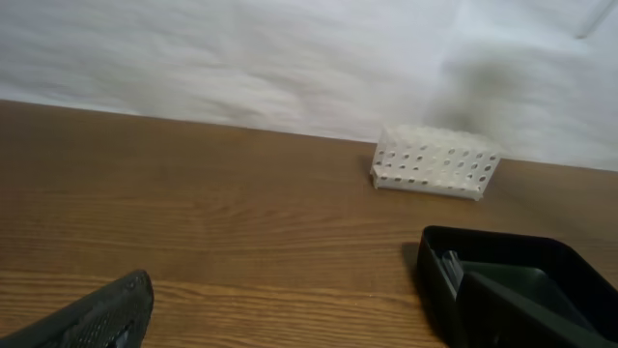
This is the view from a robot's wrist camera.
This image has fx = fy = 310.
When the plain white wall at x=222, y=58 and point x=601, y=170 are compared by distance to the camera, the closer is the plain white wall at x=222, y=58.
The distance from the plain white wall at x=222, y=58 to point x=601, y=170 is 85.9 centimetres.
A string stretched from point x=244, y=35 to point x=363, y=120 would measure 27.5 centimetres.
Point x=244, y=35 is at a depth of 54.3 centimetres.
Looking through the camera, point x=29, y=196 is about 37.0 centimetres away.
Relative to the camera, point x=264, y=159 sits at a depth of 52.9 centimetres.
Looking through the camera, point x=338, y=176 is about 51.4 centimetres away.
